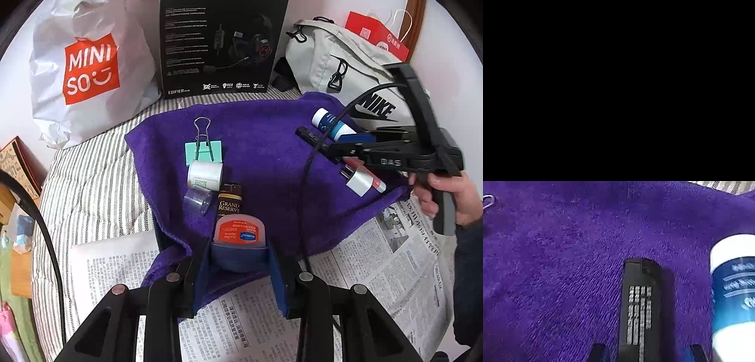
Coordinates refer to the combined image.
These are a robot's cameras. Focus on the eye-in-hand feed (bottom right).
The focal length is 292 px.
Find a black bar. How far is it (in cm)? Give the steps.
Location: (640, 316)
Edge pixels: (618, 334), (661, 334)
Span in pixels = 661 − 618 = 43 px
True span ≈ 2.1 cm
Depth = focal length × true span / span in pixels = 292 × 2.1 / 43 = 14.3 cm
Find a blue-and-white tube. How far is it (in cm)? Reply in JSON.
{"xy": [751, 316], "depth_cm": 11.7}
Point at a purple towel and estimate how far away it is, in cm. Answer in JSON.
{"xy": [556, 260], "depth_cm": 17.7}
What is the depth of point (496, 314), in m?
0.158
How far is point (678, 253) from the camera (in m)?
0.174
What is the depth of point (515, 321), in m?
0.155
